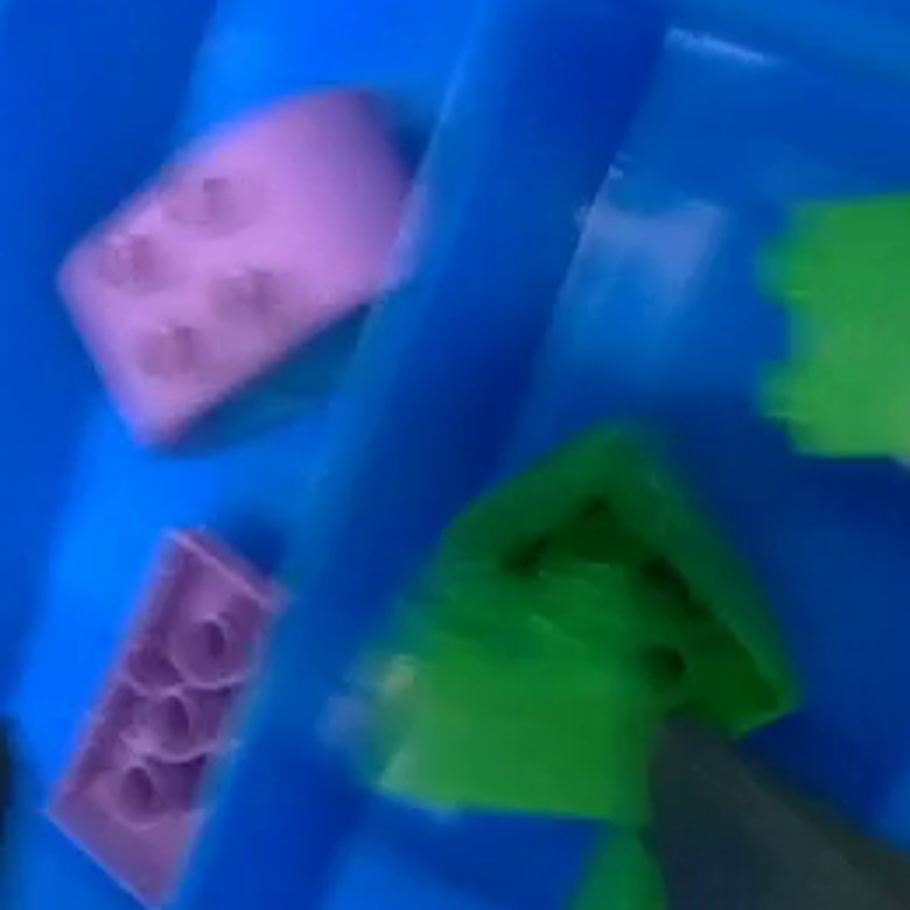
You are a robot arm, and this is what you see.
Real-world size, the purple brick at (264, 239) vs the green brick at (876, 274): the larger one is the purple brick.
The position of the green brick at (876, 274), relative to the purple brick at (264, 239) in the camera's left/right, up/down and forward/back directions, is 8 centimetres right, 1 centimetre down and 3 centimetres back.
